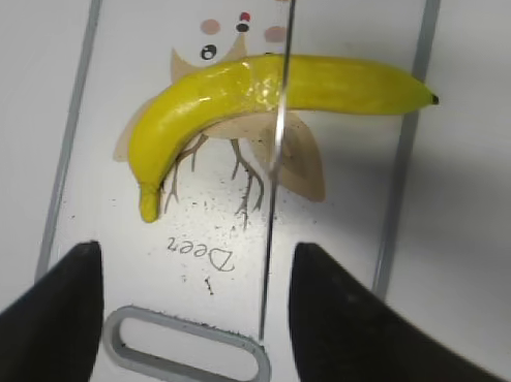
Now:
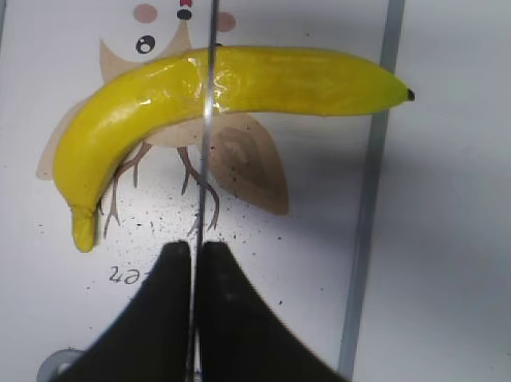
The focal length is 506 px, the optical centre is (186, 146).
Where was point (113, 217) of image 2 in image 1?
[173, 195]
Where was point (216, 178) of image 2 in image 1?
[262, 166]
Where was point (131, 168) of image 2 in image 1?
[190, 156]
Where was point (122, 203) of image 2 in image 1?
[181, 185]
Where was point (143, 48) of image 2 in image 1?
[206, 55]
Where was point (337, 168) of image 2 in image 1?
[370, 164]
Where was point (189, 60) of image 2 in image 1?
[244, 64]
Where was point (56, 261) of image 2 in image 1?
[124, 230]
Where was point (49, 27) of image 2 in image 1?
[130, 36]
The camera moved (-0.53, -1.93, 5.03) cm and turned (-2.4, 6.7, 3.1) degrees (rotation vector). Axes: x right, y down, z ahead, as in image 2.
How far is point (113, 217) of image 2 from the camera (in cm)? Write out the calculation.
In image 1: (173, 195)
Lens distortion: small
With the camera's turn undone = (173, 195) rotated by (2.4, -6.7, -3.1) degrees = (116, 176)
Shift in y = 176 - 217 = -41 px
Pixels from centre = 176 - 146 = 30 px
Depth = (focal length × move down - pixels from centre × move ahead) / shift = (506 × (-1.93) - 30 × 5.03) / (-41) = (-976.58 - 150.9) / (-41) = -1127.48 / (-41) = 27.5 cm
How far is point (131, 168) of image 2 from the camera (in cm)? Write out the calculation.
In image 1: (190, 156)
Lens distortion: small
With the camera's turn undone = (190, 156) rotated by (2.4, -6.7, -3.1) degrees = (131, 136)
Shift in y = 136 - 168 = -32 px
Pixels from centre = 136 - 146 = -10 px
Depth = (focal length × move down - pixels from centre × move ahead) / shift = (506 × (-1.93) - (-10) × 5.03) / (-32) = (-976.58 - (-50.3)) / (-32) = -926.28 / (-32) = 28.9 cm
